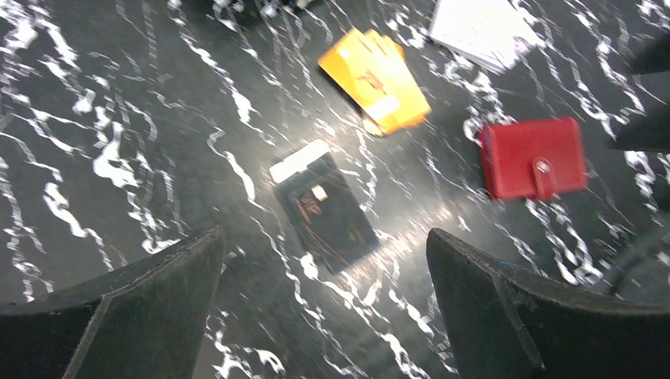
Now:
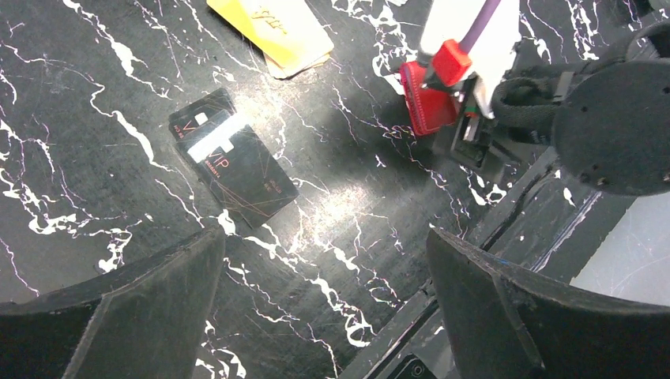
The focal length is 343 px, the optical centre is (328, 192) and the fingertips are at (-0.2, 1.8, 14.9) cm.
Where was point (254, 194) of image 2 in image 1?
[338, 242]
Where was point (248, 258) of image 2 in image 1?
[325, 304]
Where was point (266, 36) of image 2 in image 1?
[367, 96]
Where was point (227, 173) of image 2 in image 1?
[316, 219]
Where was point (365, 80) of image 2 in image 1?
[456, 142]
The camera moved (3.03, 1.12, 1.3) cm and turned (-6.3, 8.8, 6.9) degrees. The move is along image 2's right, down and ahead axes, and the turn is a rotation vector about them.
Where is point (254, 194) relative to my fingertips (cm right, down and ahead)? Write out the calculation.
In image 1: (338, 242)
Lens distortion: small
Corrected for the turn = (338, 242) rotated by (6.3, -8.8, -6.9) degrees = (289, 206)
Parallax in x = 289 - 254 = 35 px
Pixels from centre = 289 - 328 = -39 px
Depth = (focal length * move right - pixels from centre * move ahead) / parallax = (343 * 3.03 - (-39) * 1.3) / 35 = (1039.29 - (-50.7)) / 35 = 1089.99 / 35 = 31.1 cm
Right of the camera = (x - centre x) * depth / focal length = (254 - 328) * 31.1 / 343 = -6.7 cm
Down from the camera = (y - centre y) * depth / focal length = (194 - 192) * 31.1 / 343 = 0.2 cm
Offset = (right, down, depth) - fingertips = (-6.7, 0.2, 31.1) - (-0.2, 1.8, 14.9) = (-6.5, -1.6, 16.2) cm
Between the fingers? no
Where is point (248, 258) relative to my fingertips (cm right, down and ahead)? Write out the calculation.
In image 1: (325, 304)
Lens distortion: small
Corrected for the turn = (325, 304) rotated by (6.3, -8.8, -6.9) degrees = (284, 267)
Parallax in x = 284 - 248 = 36 px
Pixels from centre = 284 - 328 = -44 px
Depth = (focal length * move right - pixels from centre * move ahead) / parallax = (343 * 3.03 - (-44) * 1.3) / 36 = (1039.29 - (-57.2)) / 36 = 1096.49 / 36 = 30.5 cm
Right of the camera = (x - centre x) * depth / focal length = (248 - 328) * 30.5 / 343 = -7.1 cm
Down from the camera = (y - centre y) * depth / focal length = (258 - 192) * 30.5 / 343 = 5.9 cm
Offset = (right, down, depth) - fingertips = (-7.1, 5.9, 30.5) - (-0.2, 1.8, 14.9) = (-6.9, 4.1, 15.6) cm
Between the fingers? no
